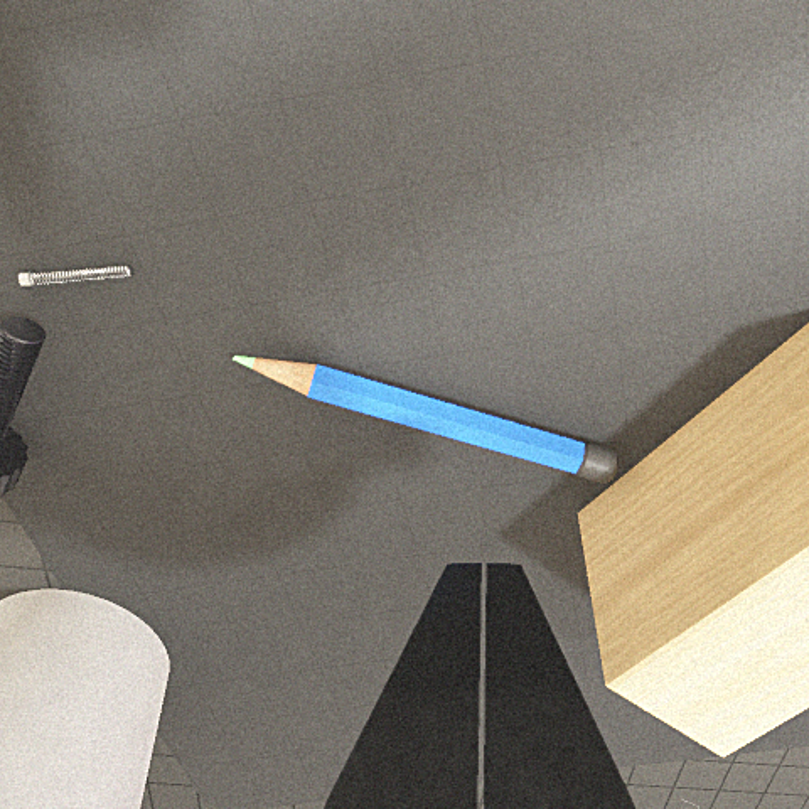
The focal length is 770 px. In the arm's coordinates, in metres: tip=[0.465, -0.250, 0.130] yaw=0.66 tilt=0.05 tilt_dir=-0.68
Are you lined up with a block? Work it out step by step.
Block: pixel (792, 541)
Going straight down, the gripper lands at: (483, 388)
Error right in the picture: about 0.065 m
Error up in the picture: about -0.002 m
Picture right, in the arm's axes = (cos(yaw), sin(yaw)) = (cos(0.66), sin(0.66)) = (0.790, 0.613)
Picture up, in the arm's axes = (-sin(yaw), cos(yaw)) = (-0.613, 0.790)
Move = error right * picture right + error up * picture up = 0.065 * (0.790, 0.613) + (-0.002) * (-0.613, 0.790) = (0.053, 0.038) m
Goal = tip + move = (0.465, -0.250) + (0.053, 0.038) = (0.518, -0.212) m
Distance to move = sqrt(0.053^2 + 0.038^2) = 0.065 m
Lined up (within 0.02 m)? 0.065 >= 0.02, so no
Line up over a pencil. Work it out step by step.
Pencil: pixel (440, 417)
Going straight down, the gripper lands at: (483, 388)
Error right in the picture: about -0.011 m
Error up in the picture: about -0.004 m
Picture right, in the arm's axes = (cos(yaw), sin(yaw)) = (cos(0.66), sin(0.66)) = (0.790, 0.613)
Picture up, in the arm's axes = (-sin(yaw), cos(yaw)) = (-0.613, 0.790)
Move = error right * picture right + error up * picture up = -0.011 * (0.790, 0.613) + (-0.004) * (-0.613, 0.790) = (-0.006, -0.010) m
Goal = tip + move = (0.465, -0.250) + (-0.006, -0.010) = (0.459, -0.260) m
Distance to move = sqrt((-0.006)^2 + (-0.010)^2) = 0.012 m
Already lined up (within 0.02 m)? 0.012 < 0.02, so yes
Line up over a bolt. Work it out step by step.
Bolt: pixel (73, 275)
Going straight down, the gripper lands at: (483, 388)
Error right in the picture: about -0.101 m
Error up in the picture: about 0.033 m
Picture right, in the arm's axes = (cos(yaw), sin(yaw)) = (cos(0.66), sin(0.66)) = (0.790, 0.613)
Picture up, in the arm's axes = (-sin(yaw), cos(yaw)) = (-0.613, 0.790)
Move = error right * picture right + error up * picture up = -0.101 * (0.790, 0.613) + 0.033 * (-0.613, 0.790) = (-0.100, -0.036) m
Goal = tip + move = (0.465, -0.250) + (-0.100, -0.036) = (0.365, -0.286) m
Distance to move = sqrt((-0.100)^2 + (-0.036)^2) = 0.106 m
Already lined up (within 0.02 m)? 0.106 >= 0.02, so no
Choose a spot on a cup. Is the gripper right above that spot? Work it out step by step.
Cup: pixel (56, 705)
Going straight down, the gripper lands at: (483, 388)
Error right in the picture: about -0.118 m
Error up in the picture: about -0.078 m
Picture right, in the arm's axes = (cos(yaw), sin(yaw)) = (cos(0.66), sin(0.66)) = (0.790, 0.613)
Picture up, in the arm's axes = (-sin(yaw), cos(yaw)) = (-0.613, 0.790)
Move = error right * picture right + error up * picture up = -0.118 * (0.790, 0.613) + (-0.078) * (-0.613, 0.790) = (-0.045, -0.134) m
Goal = tip + move = (0.465, -0.250) + (-0.045, -0.134) = (0.420, -0.384) m
Distance to move = sqrt((-0.045)^2 + (-0.134)^2) = 0.141 m
Lined up (within 0.02 m)? 0.141 >= 0.02, so no
